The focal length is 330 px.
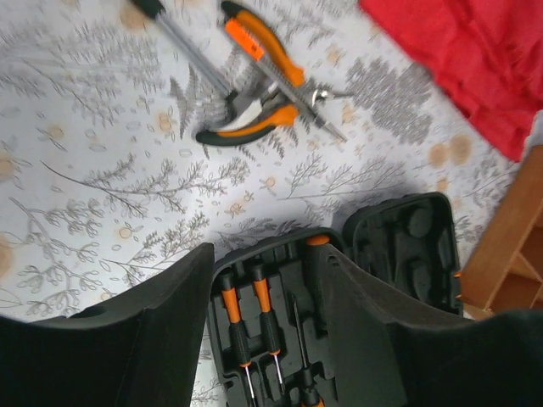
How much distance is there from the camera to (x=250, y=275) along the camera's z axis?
11.47 inches

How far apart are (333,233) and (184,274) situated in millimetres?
223

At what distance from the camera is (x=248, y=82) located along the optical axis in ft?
0.963

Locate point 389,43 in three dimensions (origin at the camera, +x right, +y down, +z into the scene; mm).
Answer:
(124, -176, 351)

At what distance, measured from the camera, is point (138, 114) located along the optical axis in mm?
261

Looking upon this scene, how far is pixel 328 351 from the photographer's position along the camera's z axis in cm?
33.6

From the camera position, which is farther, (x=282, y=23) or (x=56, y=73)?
(x=282, y=23)

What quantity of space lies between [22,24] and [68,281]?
0.187m

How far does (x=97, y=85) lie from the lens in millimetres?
247

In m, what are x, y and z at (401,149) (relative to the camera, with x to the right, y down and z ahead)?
(0.146, -0.067, 0.375)

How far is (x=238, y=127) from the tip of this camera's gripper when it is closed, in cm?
15.8

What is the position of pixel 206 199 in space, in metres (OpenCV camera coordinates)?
(-0.059, -0.007, 0.291)

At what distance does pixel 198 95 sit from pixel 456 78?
295 millimetres

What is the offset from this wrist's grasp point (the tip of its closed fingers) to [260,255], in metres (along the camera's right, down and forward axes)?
(-0.009, 0.026, 0.161)

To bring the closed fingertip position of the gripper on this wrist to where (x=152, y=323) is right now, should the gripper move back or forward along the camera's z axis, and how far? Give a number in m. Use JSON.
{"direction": "back", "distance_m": 0.075}

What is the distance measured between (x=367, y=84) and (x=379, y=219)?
0.477 feet

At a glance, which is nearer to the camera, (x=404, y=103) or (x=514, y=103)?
(x=404, y=103)

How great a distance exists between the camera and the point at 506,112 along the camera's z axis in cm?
42.5

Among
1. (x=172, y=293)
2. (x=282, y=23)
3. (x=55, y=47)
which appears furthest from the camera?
(x=282, y=23)

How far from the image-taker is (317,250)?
1.005 ft

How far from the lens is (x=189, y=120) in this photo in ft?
0.909

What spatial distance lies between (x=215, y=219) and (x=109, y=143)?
4.14 inches

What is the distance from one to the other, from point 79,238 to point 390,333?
0.257m

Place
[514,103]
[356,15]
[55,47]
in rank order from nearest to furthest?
[55,47] < [356,15] < [514,103]

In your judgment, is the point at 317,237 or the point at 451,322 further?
the point at 317,237

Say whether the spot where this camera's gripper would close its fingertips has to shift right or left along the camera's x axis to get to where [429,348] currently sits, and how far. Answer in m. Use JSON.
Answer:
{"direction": "right", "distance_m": 0.027}

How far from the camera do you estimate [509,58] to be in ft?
1.316
